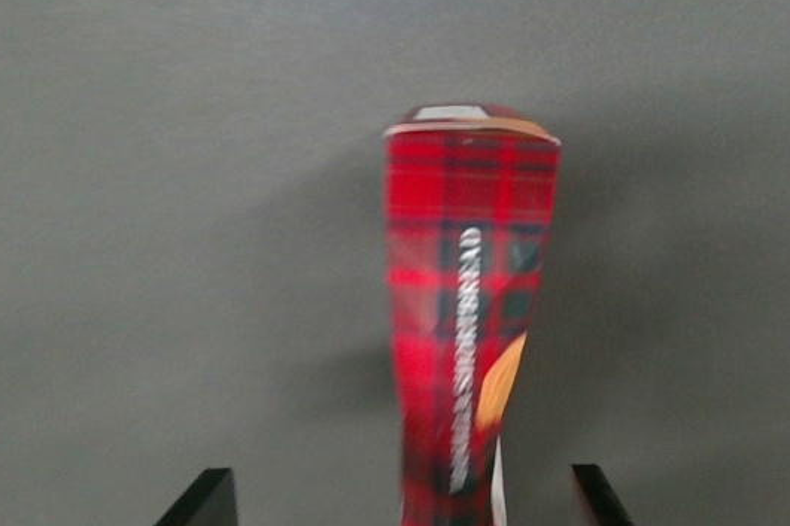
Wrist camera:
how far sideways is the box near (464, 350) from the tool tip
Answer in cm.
1.8 centimetres to the right.

